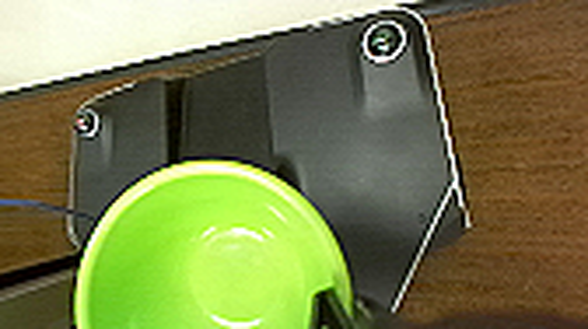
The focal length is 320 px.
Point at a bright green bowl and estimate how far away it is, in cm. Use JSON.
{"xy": [211, 253], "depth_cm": 17.3}
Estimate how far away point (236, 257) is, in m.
0.17
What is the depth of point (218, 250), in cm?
17.3
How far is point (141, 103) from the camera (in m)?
0.56
